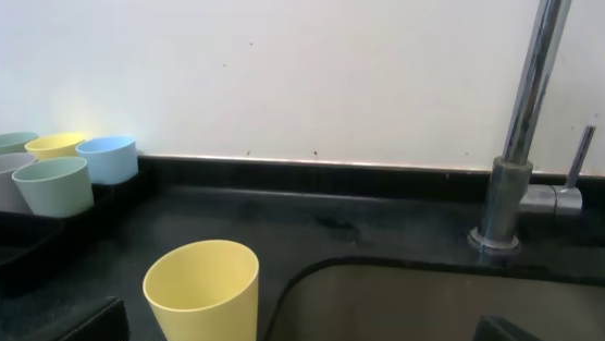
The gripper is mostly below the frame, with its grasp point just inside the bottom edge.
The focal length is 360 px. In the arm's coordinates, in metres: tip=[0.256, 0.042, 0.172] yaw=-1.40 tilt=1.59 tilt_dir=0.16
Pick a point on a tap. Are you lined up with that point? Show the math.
Tap: at (493, 239)
Where the gripper would land if lowered vertically: below the image
Offset right in the image ≈ 0.202 m
Offset up in the image ≈ 0.261 m
Image right, in the arm's axes = (cos(yaw), sin(yaw)) = (cos(-1.40), sin(-1.40)) = (0.170, -0.985)
Image up, in the arm's axes = (-sin(yaw), cos(yaw)) = (0.985, 0.170)
Move = offset right × image right + offset up × image up = 0.202 × (0.170, -0.985) + 0.261 × (0.985, 0.170) = (0.291, -0.155) m
Goal = tip + move = (0.256, 0.042) + (0.291, -0.155) = (0.547, -0.113) m
Length of the move = √(0.291² + (-0.155)²) = 0.330 m
Lined up (within 0.02 m)? 0.330 ≥ 0.02, so no
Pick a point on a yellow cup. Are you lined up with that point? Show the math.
Yellow cup: at (200, 281)
Where the gripper would land if lowered vertically: below the image
Offset right in the image ≈ -0.087 m
Offset up in the image ≈ 0.148 m
Image right, in the arm's axes = (cos(yaw), sin(yaw)) = (cos(-1.40), sin(-1.40)) = (0.170, -0.985)
Image up, in the arm's axes = (-sin(yaw), cos(yaw)) = (0.985, 0.170)
Move = offset right × image right + offset up × image up = -0.087 × (0.170, -0.985) + 0.148 × (0.985, 0.170) = (0.131, 0.111) m
Goal = tip + move = (0.256, 0.042) + (0.131, 0.111) = (0.387, 0.153) m
Length of the move = √(0.131² + 0.111²) = 0.172 m
Lined up (within 0.02 m)? 0.172 ≥ 0.02, so no
